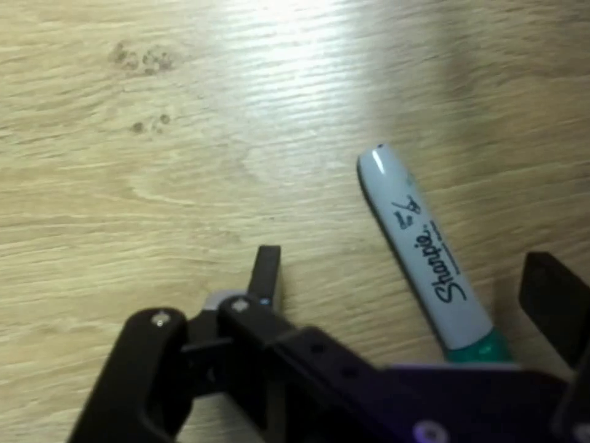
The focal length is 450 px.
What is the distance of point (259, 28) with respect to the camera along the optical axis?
0.650 feet

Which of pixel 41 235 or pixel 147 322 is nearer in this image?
pixel 147 322

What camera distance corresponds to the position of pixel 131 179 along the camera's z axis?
0.205 meters

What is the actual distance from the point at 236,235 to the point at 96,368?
0.294 feet

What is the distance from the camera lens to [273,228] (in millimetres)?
204

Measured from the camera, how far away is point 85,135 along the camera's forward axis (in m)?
0.205

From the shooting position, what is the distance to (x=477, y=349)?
17.9cm

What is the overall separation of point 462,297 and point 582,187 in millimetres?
77

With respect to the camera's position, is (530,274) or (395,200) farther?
(395,200)

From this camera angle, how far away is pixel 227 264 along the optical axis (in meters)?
0.206

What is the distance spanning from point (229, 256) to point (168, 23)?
10.6 cm

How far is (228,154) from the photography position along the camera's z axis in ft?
0.664

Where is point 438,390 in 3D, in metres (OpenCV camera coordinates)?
(0.028, 0.034, 0.089)

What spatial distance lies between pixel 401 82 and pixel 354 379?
150 mm

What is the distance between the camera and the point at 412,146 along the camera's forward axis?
0.652ft

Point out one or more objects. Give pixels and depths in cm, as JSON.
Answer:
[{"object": "marker", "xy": [424, 246], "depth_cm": 18.0}]

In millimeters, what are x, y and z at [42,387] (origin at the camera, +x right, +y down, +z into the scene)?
(-117, 77, 212)

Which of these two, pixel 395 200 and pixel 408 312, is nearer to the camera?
pixel 395 200
